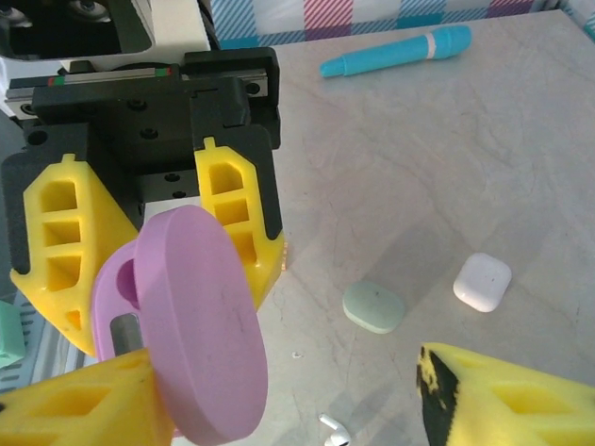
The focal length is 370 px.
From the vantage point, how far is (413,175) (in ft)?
1.536

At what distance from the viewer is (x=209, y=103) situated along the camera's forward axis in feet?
0.415

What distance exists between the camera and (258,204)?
4.78 inches

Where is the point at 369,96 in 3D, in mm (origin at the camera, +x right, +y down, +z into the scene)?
(107, -188, 551)

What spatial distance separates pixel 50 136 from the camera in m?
0.120

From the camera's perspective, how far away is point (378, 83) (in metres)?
0.566

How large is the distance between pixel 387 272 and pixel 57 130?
34.1cm

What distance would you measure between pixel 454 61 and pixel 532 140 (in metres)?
0.186

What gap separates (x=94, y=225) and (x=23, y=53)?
7.0 centimetres

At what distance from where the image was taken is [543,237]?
0.414 m

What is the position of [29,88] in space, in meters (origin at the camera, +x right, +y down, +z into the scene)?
(-0.094, -0.047, 0.128)

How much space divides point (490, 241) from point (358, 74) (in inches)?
12.79

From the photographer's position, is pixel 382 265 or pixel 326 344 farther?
pixel 382 265

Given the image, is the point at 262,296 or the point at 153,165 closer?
the point at 262,296

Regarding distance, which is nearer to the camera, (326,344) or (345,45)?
(326,344)

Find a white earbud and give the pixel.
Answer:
(338, 436)

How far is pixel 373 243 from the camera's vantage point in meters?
0.420

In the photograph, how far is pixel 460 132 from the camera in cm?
50.5
